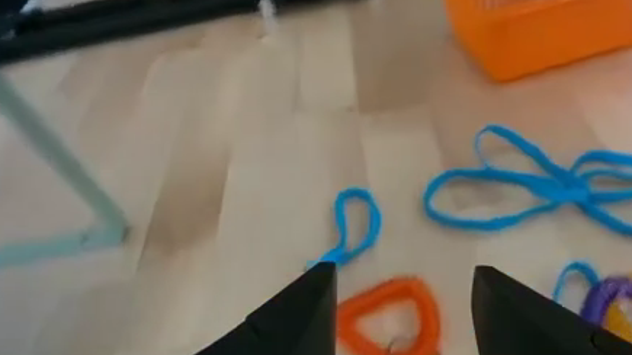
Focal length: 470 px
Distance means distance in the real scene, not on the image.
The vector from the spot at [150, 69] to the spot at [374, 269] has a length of 13 inches.
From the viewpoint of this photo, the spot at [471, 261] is 9 inches away.
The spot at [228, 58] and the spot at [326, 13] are 4 inches apart.
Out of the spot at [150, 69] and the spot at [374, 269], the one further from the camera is the spot at [150, 69].
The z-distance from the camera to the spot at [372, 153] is 12 inches.
